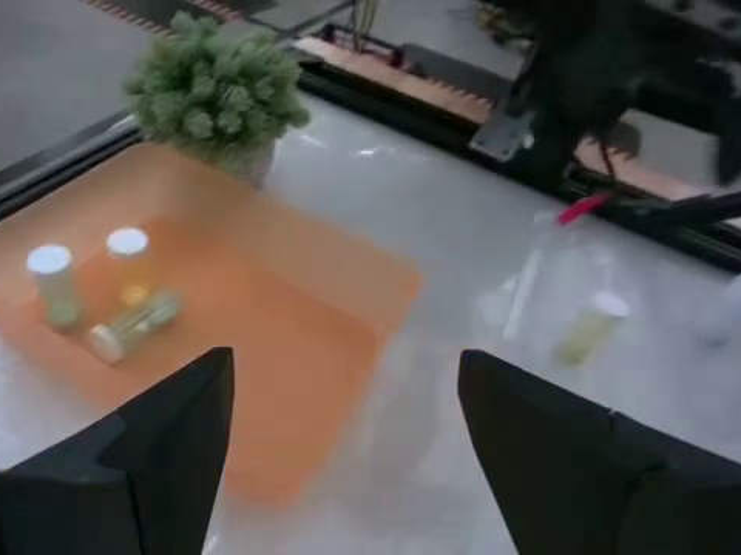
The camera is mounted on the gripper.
If the gripper were to line up with the orange bin at (99, 293), would it shift left or right?
left
depth from camera for the orange bin at (99, 293)
I need it in centimeters. Roughly is fine.
~37 cm
